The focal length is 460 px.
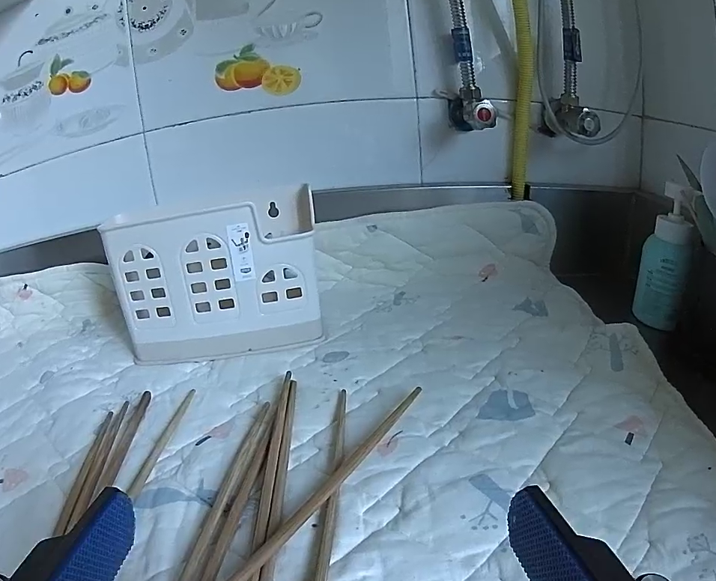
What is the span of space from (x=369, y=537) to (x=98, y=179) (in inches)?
21.23

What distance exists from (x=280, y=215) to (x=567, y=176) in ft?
1.259

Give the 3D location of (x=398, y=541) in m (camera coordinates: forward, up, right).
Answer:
(0.224, -0.135, 0.024)

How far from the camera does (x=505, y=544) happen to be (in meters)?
0.215

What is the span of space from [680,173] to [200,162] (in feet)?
1.999

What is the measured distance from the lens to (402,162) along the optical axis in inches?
21.84

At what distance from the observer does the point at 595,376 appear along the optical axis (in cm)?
34.7

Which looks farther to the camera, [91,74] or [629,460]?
[91,74]

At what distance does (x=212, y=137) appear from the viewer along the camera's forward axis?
52.4 centimetres

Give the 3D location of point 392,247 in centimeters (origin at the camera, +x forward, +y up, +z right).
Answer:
(55.1, 5.2, 4.1)

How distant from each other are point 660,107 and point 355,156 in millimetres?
425

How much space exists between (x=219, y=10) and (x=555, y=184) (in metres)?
0.469

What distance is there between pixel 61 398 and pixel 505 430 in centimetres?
39.4

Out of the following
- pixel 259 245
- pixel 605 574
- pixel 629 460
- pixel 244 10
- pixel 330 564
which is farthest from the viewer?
pixel 244 10

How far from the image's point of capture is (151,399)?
1.191 ft

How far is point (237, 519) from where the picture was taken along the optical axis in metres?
0.238

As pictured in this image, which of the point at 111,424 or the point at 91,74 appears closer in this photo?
the point at 111,424

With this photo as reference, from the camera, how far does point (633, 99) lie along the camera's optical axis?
20.49 inches

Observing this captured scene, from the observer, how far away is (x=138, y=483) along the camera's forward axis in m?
0.265

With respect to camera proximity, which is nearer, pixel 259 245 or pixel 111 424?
pixel 111 424

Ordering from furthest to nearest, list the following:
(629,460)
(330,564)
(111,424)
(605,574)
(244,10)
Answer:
(244,10)
(111,424)
(629,460)
(330,564)
(605,574)

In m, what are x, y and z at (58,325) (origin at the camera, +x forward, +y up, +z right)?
(0.521, -0.034, -0.396)

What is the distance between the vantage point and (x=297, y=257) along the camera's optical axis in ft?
1.339
